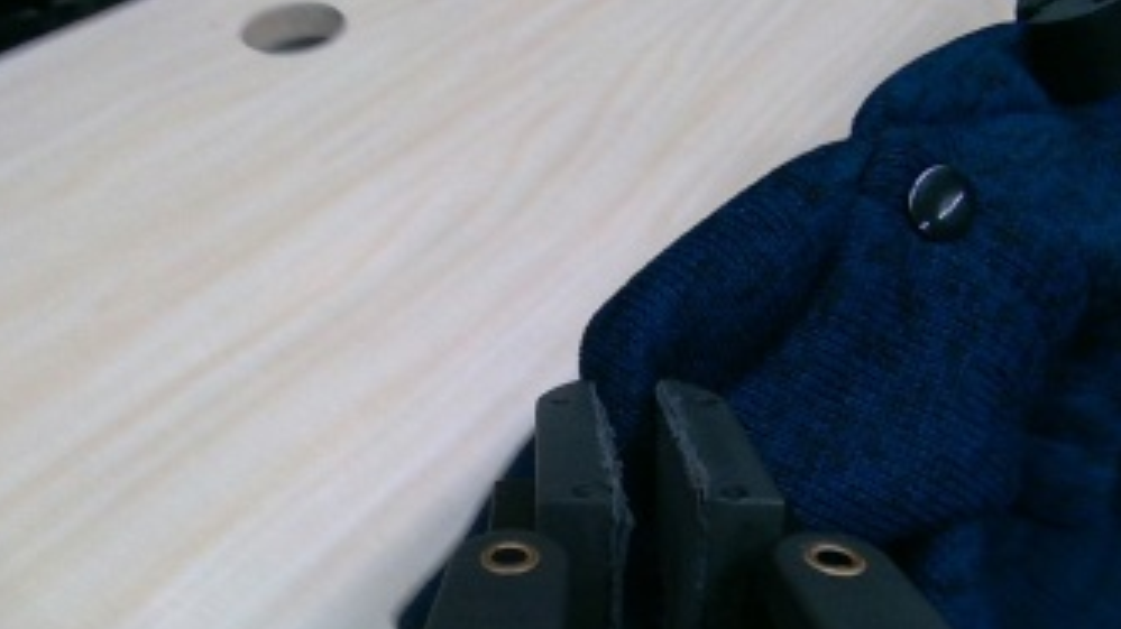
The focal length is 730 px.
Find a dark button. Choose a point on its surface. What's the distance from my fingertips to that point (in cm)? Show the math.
Where the fingertips would meet: pixel (624, 445), depth ≈ 11.4 cm
Dark button: pixel (940, 200), depth ≈ 10.7 cm
Forward = object depth - fingertip depth = 10.7 - 11.4 = -0.7 cm
Right of the fingertips ≈ 4.6 cm
Down from the fingertips ≈ -3.6 cm
Total distance = √(forward² + right² + down²) = √((-0.7)² + 4.6² + (-3.6)²) = 5.9 cm
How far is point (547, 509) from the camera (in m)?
0.08
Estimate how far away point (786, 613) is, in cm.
6.7
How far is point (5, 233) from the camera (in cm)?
26.9
